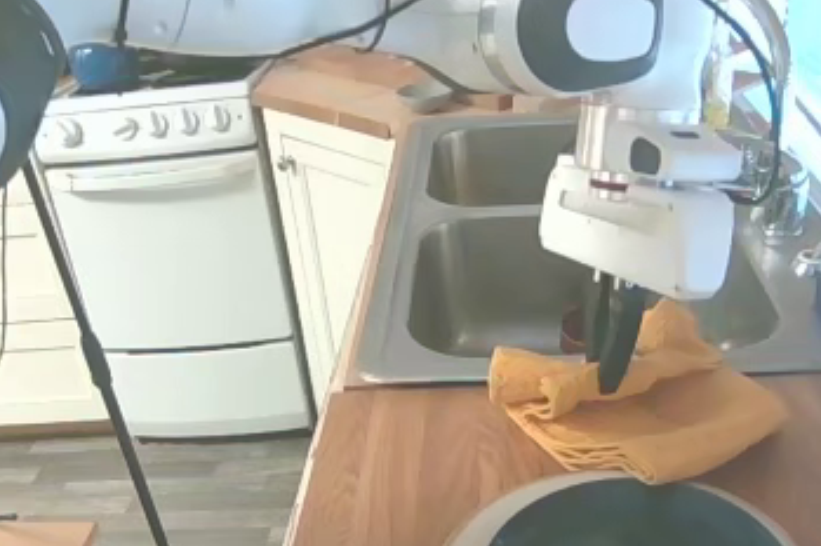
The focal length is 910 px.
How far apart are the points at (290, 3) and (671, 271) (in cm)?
31.0
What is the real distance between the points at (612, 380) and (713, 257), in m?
0.150
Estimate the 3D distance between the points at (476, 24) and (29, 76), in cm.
31.5
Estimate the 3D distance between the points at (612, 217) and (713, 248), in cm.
10.0
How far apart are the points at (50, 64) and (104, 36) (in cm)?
5.1
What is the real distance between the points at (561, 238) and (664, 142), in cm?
15.5
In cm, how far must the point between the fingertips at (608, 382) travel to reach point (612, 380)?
0.9
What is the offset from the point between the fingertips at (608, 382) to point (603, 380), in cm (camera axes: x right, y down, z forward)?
-0.7, -0.2, -1.3
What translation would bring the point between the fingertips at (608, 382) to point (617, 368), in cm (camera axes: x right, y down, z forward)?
0.4, -1.1, -1.4
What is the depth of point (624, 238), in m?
0.680
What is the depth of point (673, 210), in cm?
61.3
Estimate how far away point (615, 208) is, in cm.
69.3
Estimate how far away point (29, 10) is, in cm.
43.3
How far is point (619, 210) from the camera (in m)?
0.687
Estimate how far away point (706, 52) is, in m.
0.637
